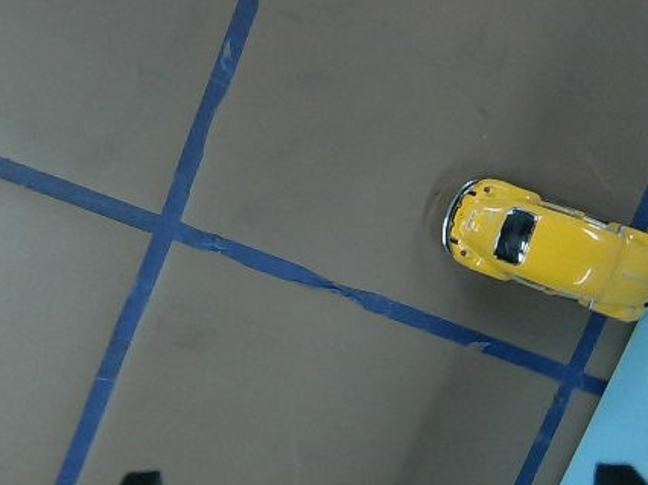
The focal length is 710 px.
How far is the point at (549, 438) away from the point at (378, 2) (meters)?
It comes to 0.259 m.
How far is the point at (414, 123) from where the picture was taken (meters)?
Looks like 0.364 m.
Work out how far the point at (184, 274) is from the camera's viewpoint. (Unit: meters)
Its depth is about 0.361 m.
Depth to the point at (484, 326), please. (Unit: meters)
About 0.389 m.
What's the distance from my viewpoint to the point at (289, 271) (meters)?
Maybe 0.368 m.
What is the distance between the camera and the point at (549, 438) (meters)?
Estimated at 0.406 m.
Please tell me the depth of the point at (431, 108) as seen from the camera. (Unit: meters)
Depth: 0.363 m.
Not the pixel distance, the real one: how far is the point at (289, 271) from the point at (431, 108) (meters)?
Looks like 0.111 m.
